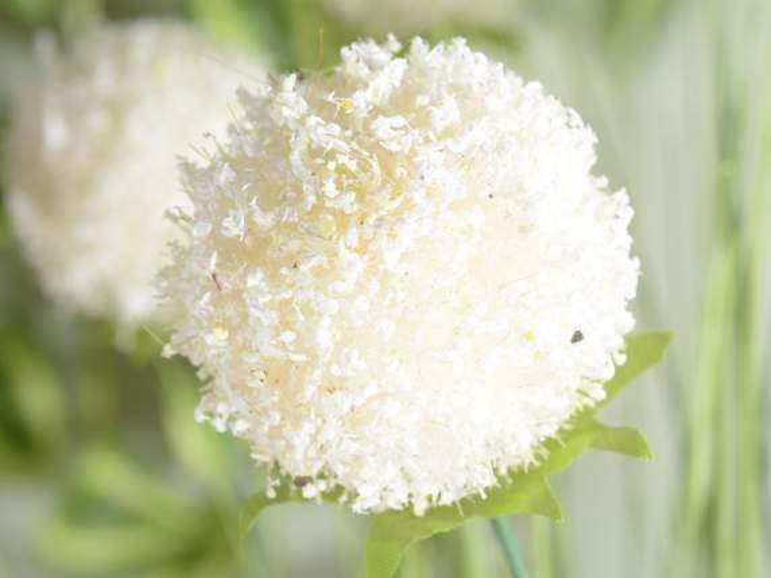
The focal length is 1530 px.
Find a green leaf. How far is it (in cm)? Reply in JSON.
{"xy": [512, 485], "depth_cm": 16.5}
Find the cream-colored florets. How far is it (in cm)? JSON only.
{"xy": [402, 275], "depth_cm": 15.3}
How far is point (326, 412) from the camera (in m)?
0.154
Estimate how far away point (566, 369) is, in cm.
15.8
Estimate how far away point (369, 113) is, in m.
0.156
